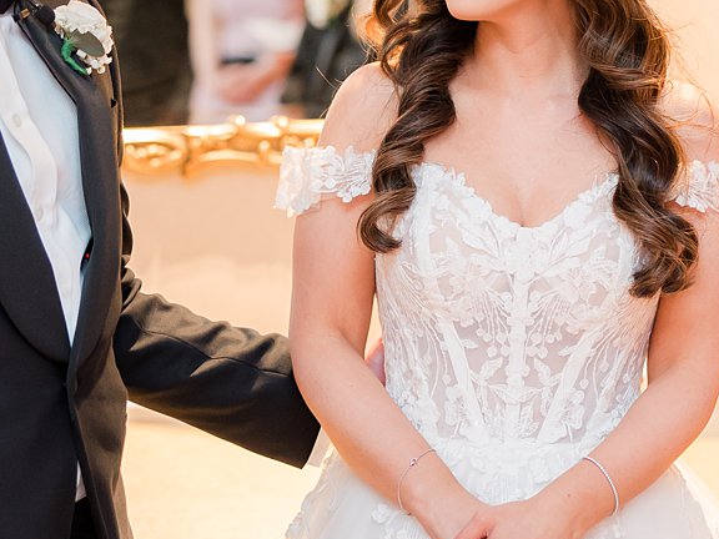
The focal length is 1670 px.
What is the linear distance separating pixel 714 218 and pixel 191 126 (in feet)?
4.61

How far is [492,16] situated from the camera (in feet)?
7.43

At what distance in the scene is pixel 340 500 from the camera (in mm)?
2323

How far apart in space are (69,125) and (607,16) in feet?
2.49

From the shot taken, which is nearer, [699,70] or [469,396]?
[469,396]

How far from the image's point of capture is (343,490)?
233 centimetres

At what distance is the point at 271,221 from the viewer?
3.49 m

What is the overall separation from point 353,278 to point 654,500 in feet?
1.63

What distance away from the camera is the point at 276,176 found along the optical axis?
11.3ft

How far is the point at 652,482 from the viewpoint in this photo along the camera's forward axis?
7.33ft

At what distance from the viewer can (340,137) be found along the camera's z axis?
2.33m

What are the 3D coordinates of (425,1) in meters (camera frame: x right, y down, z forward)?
(0.10, -0.39, 2.40)

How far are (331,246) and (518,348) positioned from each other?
0.95 ft

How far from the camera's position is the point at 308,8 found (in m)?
3.39

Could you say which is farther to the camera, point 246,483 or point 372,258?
point 246,483

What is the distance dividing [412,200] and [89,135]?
48 cm

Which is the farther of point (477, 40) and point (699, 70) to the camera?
point (699, 70)

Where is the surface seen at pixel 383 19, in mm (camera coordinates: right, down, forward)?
(37, -374, 2475)

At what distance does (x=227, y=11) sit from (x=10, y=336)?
163 centimetres

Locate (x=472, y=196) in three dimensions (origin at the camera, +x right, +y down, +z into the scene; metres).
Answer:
(0.15, -0.10, 2.23)

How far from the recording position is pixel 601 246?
7.24 ft
